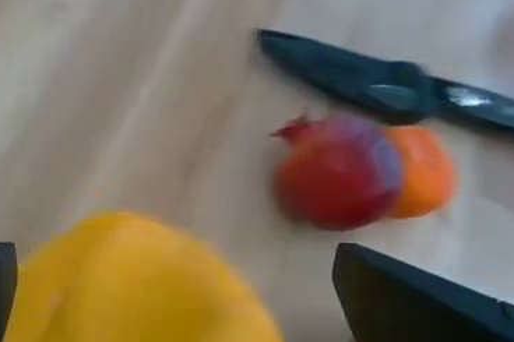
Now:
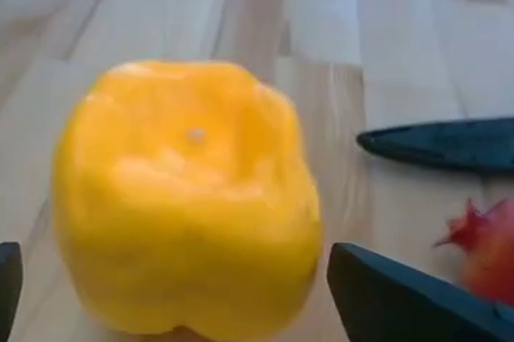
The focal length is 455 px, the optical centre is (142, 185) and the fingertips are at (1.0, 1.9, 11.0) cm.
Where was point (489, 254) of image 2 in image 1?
[298, 151]
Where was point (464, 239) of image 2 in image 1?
[290, 137]
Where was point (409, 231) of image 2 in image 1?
[260, 120]
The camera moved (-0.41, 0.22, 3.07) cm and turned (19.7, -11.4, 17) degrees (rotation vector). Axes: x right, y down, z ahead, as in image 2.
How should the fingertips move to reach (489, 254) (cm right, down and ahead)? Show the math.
Match in image 1: (298, 151)
Lens distortion: small
With the camera's turn undone = (298, 151) rotated by (-19.7, 11.4, -17) degrees = (416, 248)
Parallax in x = 416 - 489 = -73 px
Pixels from centre = 416 - 142 = 274 px
Depth = (focal length * move right - pixels from centre * move ahead) / parallax = (455 * (-0.41) - 274 * 3.07) / (-73) = (-186.55 - 841.18) / (-73) = -1027.73 / (-73) = 14.1 cm
Right of the camera ~ 10.9 cm
Down from the camera ~ 2.2 cm
From the fingertips = (right, down, depth) - fingertips = (10.9, 2.2, 14.1) - (1.0, 1.9, 11.0) = (9.9, 0.3, 3.1) cm
Would closing now pinch that exact spot? no
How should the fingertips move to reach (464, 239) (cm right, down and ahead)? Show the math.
Match in image 1: (290, 137)
Lens distortion: small
With the camera's turn undone = (290, 137) rotated by (-19.7, 11.4, -17) degrees = (400, 236)
Parallax in x = 400 - 464 = -64 px
Pixels from centre = 400 - 142 = 258 px
Depth = (focal length * move right - pixels from centre * move ahead) / parallax = (455 * (-0.41) - 258 * 3.07) / (-64) = (-186.55 - 792.06) / (-64) = -978.61 / (-64) = 15.3 cm
Right of the camera ~ 11.0 cm
Down from the camera ~ 1.9 cm
From the fingertips = (right, down, depth) - fingertips = (11.0, 1.9, 15.3) - (1.0, 1.9, 11.0) = (10.0, 0.0, 4.3) cm
Would closing now pinch that exact spot? no
